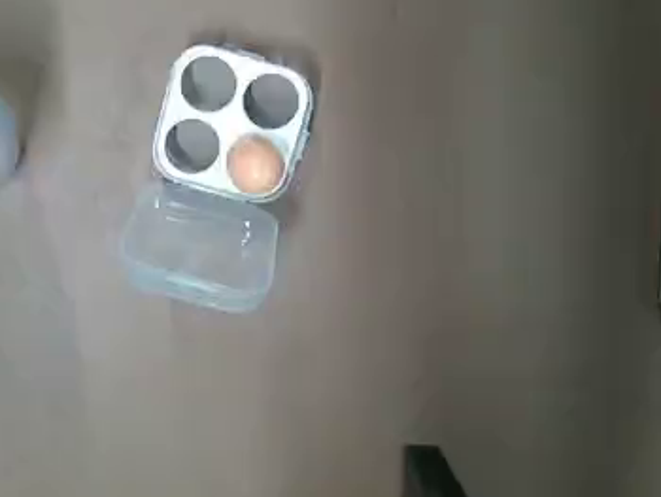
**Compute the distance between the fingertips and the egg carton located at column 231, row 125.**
My estimate: 40.0 cm.

